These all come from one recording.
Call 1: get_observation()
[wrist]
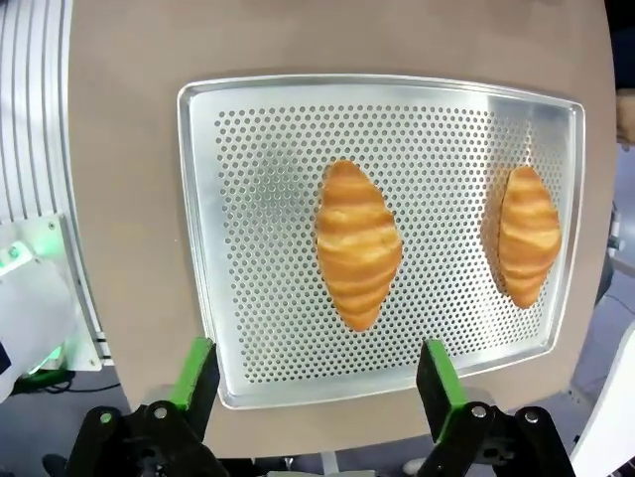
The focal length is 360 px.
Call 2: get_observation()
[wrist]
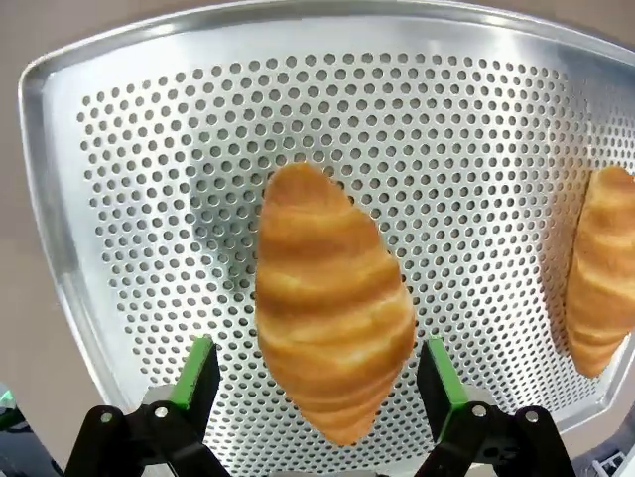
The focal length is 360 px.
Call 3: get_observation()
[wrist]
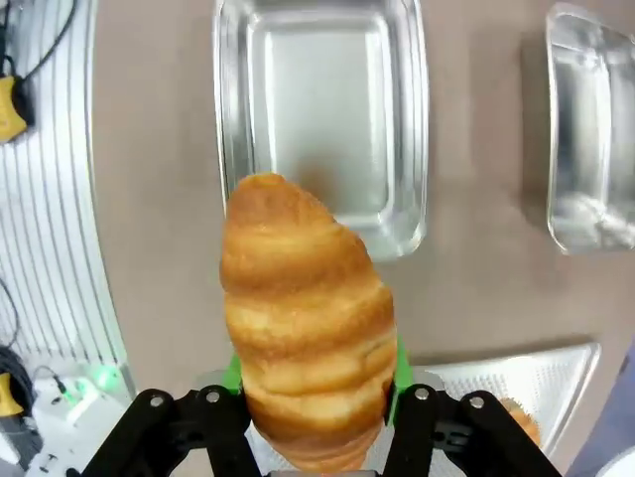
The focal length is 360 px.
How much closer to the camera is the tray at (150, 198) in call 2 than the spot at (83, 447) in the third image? 23.4 centimetres.
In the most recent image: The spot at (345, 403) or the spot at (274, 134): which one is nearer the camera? The spot at (345, 403).
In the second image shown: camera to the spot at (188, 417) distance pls About 9.2 centimetres.
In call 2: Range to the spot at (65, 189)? About 14.4 centimetres.
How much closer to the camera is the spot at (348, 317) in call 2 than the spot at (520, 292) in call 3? 17.0 centimetres.
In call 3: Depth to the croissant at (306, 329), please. About 9.8 centimetres.
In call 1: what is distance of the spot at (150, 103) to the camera About 25.9 centimetres.
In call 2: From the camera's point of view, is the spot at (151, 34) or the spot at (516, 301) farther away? The spot at (516, 301).
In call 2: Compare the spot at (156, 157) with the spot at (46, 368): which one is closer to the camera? The spot at (156, 157).
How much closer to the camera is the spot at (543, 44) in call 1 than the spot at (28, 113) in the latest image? 8.7 centimetres.
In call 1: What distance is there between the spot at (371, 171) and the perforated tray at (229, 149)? About 12.0 centimetres.
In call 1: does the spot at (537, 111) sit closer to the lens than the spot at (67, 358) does Yes.
